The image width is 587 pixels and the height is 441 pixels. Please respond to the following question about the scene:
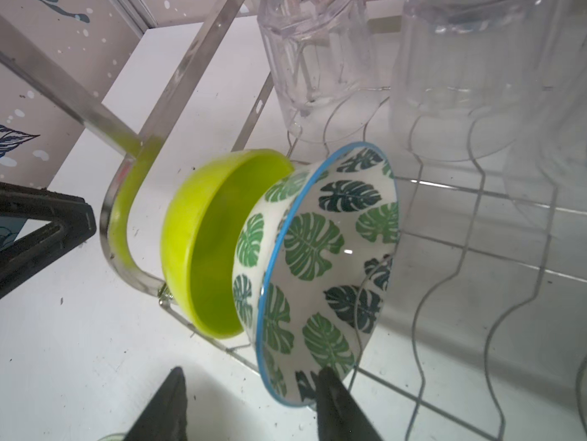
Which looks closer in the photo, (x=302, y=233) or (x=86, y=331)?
(x=302, y=233)

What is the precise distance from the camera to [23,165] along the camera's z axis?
469 millimetres

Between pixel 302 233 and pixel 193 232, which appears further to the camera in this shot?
pixel 302 233

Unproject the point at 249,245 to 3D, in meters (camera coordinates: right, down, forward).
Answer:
(-0.019, 0.010, 0.119)

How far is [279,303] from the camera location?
175 millimetres

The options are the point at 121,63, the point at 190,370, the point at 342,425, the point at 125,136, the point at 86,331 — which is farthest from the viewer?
the point at 121,63

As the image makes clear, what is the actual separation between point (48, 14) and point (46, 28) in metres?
0.02

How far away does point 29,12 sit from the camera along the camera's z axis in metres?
0.43

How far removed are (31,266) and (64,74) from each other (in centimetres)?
8.6

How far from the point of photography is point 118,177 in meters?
0.16

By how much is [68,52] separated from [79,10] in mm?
77

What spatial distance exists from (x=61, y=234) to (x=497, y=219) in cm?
28.3

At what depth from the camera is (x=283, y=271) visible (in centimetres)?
18.5

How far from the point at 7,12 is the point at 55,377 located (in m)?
0.55

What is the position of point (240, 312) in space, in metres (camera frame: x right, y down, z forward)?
(-0.024, 0.038, 0.124)

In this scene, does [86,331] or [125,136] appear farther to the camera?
[86,331]

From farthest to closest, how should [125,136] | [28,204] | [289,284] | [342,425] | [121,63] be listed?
[121,63], [289,284], [125,136], [28,204], [342,425]

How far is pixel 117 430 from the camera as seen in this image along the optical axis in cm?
25.4

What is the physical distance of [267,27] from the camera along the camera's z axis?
0.607ft

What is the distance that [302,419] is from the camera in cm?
21.8

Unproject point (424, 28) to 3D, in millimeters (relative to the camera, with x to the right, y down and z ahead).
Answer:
(64, -89, 151)

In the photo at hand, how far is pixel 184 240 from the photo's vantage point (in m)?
0.13

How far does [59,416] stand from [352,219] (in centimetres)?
37.0
